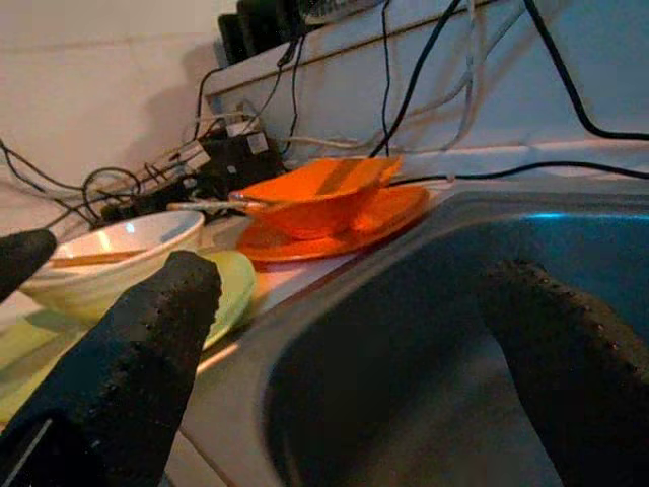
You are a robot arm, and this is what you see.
depth to pixel (159,36) (m): 0.869
range to pixel (472,450) (m): 0.378
pixel (417,290) or pixel (440,109) in front: pixel (417,290)
pixel (231,470) depth (m): 0.198
pixel (452,216) distance to camera (m): 0.448
